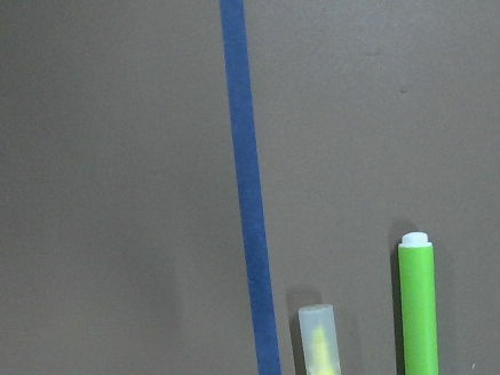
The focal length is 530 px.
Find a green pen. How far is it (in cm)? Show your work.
Pixel: (414, 249)
Endpoints: (406, 372), (438, 371)
Size in the image = √((438 - 406)² + (372 - 371)²) = 32 px
Real size ≈ 1.4 cm
Distance from the camera = focal length × real size / size in the image = 530 × 1.4 / 32 = 23.2 cm
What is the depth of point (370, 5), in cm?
24.0
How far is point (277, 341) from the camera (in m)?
0.24
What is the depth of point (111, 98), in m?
0.22
